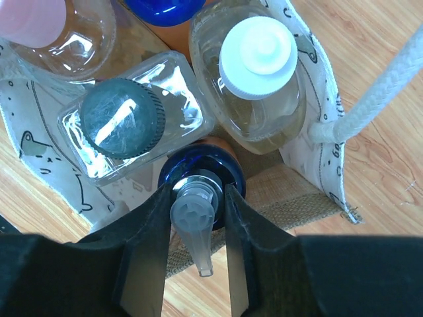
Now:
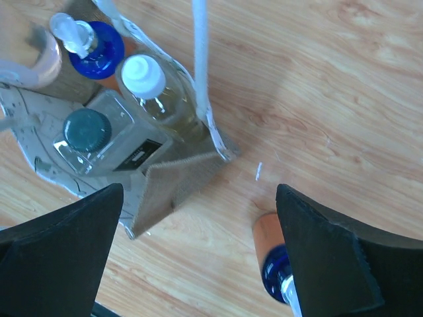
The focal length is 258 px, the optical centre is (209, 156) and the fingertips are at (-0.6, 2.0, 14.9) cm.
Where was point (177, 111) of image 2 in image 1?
[276, 122]
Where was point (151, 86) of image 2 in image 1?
[274, 89]
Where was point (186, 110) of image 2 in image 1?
[291, 124]
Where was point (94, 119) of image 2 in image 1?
[143, 106]
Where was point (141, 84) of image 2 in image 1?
[261, 81]
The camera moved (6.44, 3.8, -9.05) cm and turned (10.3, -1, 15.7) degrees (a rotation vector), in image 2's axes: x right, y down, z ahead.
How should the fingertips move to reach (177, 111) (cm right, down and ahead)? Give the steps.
In image 1: (276, 122)
Lens distortion: small
Corrected for the turn = (276, 122) rotated by (-10.3, 1, -15.7) degrees = (275, 151)
Disparity in x = 275 - 177 = 98 px
Pixels from centre = 275 - 209 = 66 px
Depth = (focal length * move right - pixels from centre * move ahead) / disparity = (258 * 6.44 - 66 * (-9.05)) / 98 = (1661.52 - (-597.3)) / 98 = 2258.82 / 98 = 23.0 cm
Right of the camera = (x - centre x) * depth / focal length = (177 - 209) * 23.0 / 258 = -2.9 cm
Down from the camera = (y - centre y) * depth / focal length = (111 - 156) * 23.0 / 258 = -4.0 cm
From the fingertips = (right, down, depth) - fingertips = (-2.9, -4.0, 23.0) - (-0.6, 2.0, 14.9) = (-2.3, -6.0, 8.1) cm
Would the fingertips close on that exact spot? no
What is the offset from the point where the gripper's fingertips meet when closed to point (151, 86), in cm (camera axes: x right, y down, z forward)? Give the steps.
In image 1: (274, 89)
Lens distortion: small
Corrected for the turn = (274, 89) rotated by (-10.3, 1, -15.7) degrees = (263, 121)
Disparity in x = 263 - 151 = 112 px
Pixels from centre = 263 - 209 = 54 px
Depth = (focal length * move right - pixels from centre * move ahead) / disparity = (258 * 6.44 - 54 * (-9.05)) / 112 = (1661.52 - (-488.7)) / 112 = 2150.22 / 112 = 19.2 cm
Right of the camera = (x - centre x) * depth / focal length = (151 - 209) * 19.2 / 258 = -4.3 cm
Down from the camera = (y - centre y) * depth / focal length = (86 - 156) * 19.2 / 258 = -5.2 cm
From the fingertips = (right, down, depth) - fingertips = (-4.3, -5.2, 19.2) - (-0.6, 2.0, 14.9) = (-3.7, -7.2, 4.3) cm
Would the fingertips close on that exact spot? no
